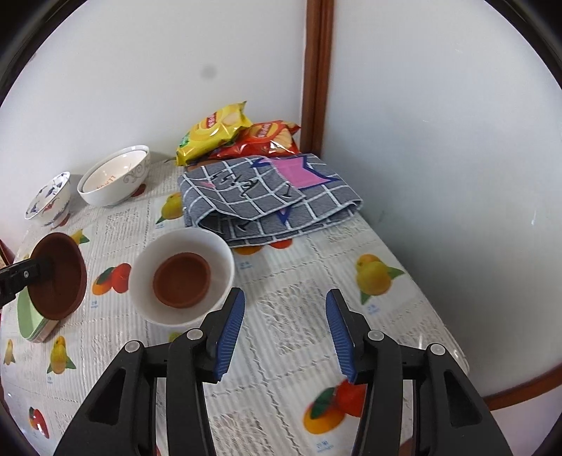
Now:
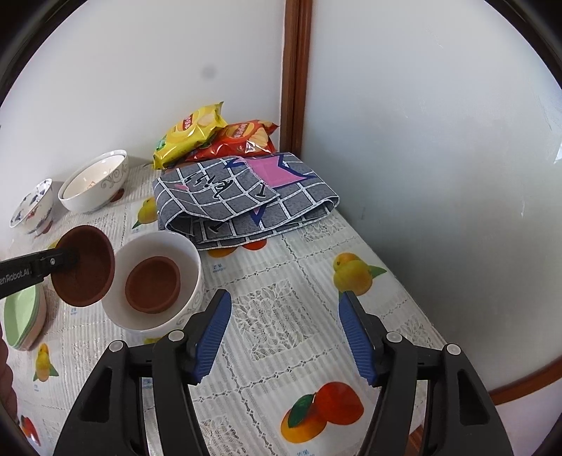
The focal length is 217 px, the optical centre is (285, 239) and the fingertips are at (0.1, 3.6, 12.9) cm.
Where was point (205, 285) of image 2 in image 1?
[233, 281]
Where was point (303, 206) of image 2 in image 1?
[328, 208]
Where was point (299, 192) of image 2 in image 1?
[324, 194]
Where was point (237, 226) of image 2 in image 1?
[265, 225]
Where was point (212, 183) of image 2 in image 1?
[238, 182]
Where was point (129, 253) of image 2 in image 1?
[156, 249]
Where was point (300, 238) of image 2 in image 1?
[325, 238]
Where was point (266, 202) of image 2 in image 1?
[292, 202]
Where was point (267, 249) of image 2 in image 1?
[293, 249]
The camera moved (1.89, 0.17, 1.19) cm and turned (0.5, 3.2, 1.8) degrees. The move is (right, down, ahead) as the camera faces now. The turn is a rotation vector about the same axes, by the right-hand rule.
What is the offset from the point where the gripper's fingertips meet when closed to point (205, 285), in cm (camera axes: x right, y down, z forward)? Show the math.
Match in image 1: (233, 281)
Lens distortion: too large to triangulate
Depth by eye ≈ 24.6 cm
Right of the camera ≈ -9.6 cm
Down from the camera ≈ 5.6 cm
From the fingertips = (right, down, depth) - fingertips = (-9.6, 5.6, 24.6) - (0.1, 3.6, 12.9) = (-9.7, 2.0, 11.7) cm
Is that point where the fingertips would close? no
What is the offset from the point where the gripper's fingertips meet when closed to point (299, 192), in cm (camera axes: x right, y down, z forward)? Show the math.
Match in image 1: (324, 194)
Lens distortion: too large to triangulate
Depth by eye ≈ 31.6 cm
Right of the camera ≈ 2.0 cm
Down from the camera ≈ -7.0 cm
From the fingertips = (right, down, depth) - fingertips = (2.0, -7.0, 31.6) - (0.1, 3.6, 12.9) = (1.9, -10.6, 18.7) cm
Is that point where the fingertips would close? no
